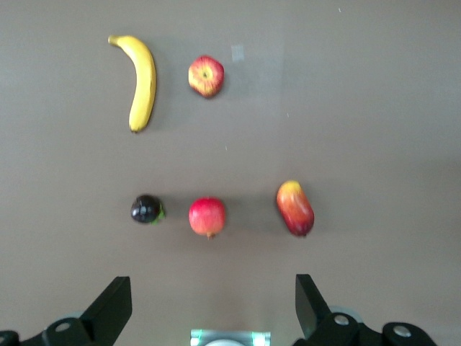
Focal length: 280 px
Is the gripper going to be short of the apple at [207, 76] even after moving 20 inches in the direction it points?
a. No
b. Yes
a.
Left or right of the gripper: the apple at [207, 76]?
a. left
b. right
a.
